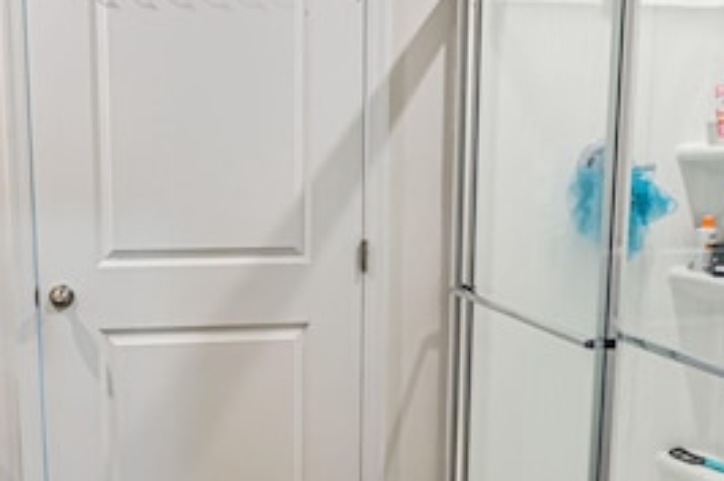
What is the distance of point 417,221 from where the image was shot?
7.76 feet

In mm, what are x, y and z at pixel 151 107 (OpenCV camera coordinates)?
(-562, -349, 2112)

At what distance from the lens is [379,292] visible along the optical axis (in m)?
2.33

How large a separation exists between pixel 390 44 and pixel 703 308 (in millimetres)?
1049

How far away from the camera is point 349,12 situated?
224 centimetres

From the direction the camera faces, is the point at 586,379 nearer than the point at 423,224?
Yes

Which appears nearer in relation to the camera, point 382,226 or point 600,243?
point 600,243

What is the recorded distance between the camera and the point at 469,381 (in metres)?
2.37

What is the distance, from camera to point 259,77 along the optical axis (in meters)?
2.19

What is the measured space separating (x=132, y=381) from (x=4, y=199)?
59 cm

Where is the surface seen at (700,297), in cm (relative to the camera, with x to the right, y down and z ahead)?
(82, 15, 212)

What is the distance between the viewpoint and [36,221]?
80.8 inches

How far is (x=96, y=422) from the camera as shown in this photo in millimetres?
2144

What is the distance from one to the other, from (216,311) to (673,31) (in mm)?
1302

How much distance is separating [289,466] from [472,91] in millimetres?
1172

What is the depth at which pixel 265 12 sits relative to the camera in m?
2.18

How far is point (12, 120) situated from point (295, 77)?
0.75 metres

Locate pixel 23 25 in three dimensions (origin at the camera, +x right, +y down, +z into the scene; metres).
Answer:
(-0.87, -0.54, 2.01)

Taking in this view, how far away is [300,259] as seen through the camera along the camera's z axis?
2260 millimetres

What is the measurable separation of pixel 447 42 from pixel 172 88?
2.54ft
